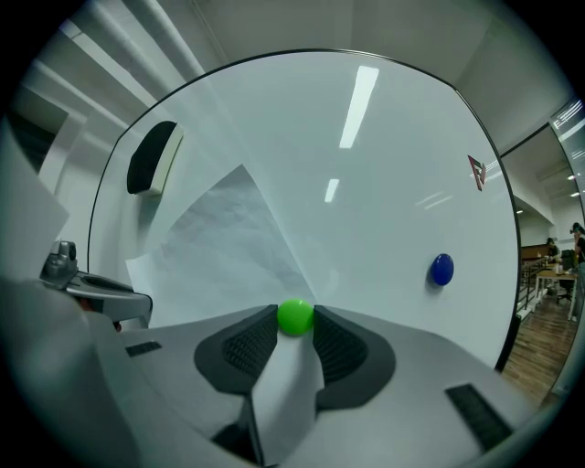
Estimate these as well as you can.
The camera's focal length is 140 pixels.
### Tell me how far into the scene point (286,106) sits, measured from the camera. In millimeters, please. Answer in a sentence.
Point (286,106) appears at a camera distance of 135 mm.

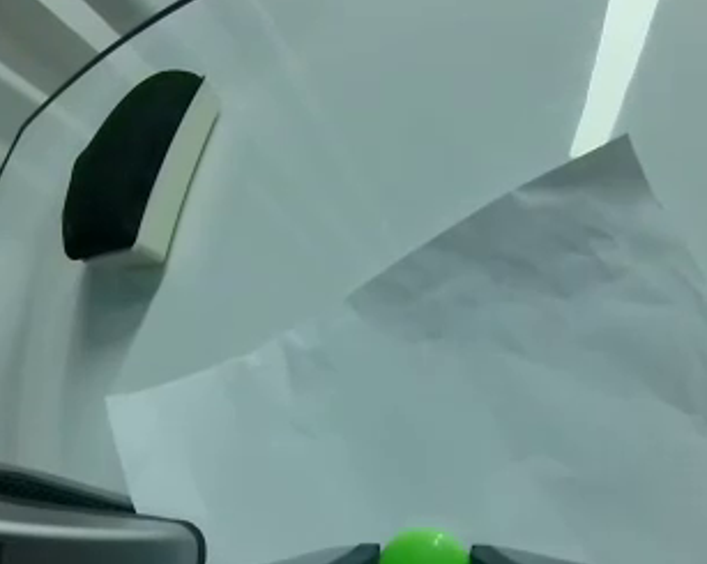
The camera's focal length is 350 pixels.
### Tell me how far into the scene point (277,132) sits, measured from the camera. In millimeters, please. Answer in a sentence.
Point (277,132) appears at a camera distance of 183 mm.

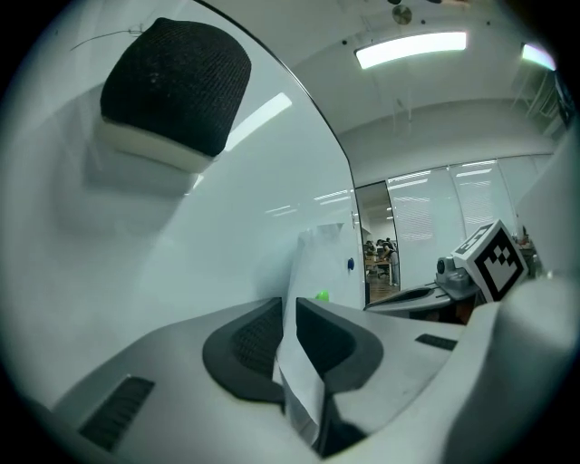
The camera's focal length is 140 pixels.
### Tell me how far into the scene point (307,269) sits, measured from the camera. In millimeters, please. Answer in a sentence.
Point (307,269) appears at a camera distance of 149 mm.

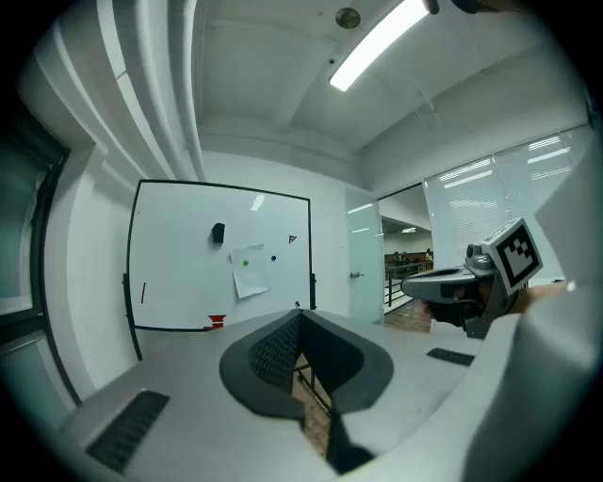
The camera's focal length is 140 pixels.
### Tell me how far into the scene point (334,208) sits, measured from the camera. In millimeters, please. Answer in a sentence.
Point (334,208) appears at a camera distance of 2135 mm.

